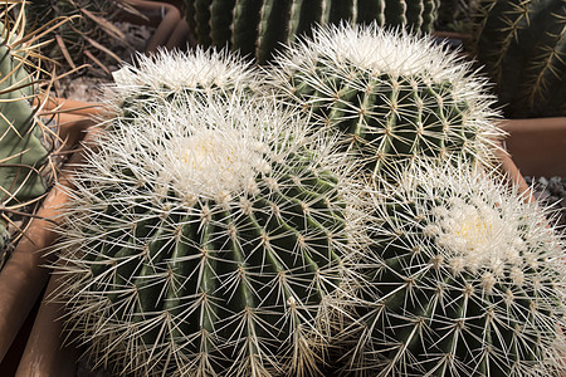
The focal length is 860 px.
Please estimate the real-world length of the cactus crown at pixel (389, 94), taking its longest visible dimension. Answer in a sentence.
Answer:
The actual length of the cactus crown at pixel (389, 94) is close to 0.240 m.
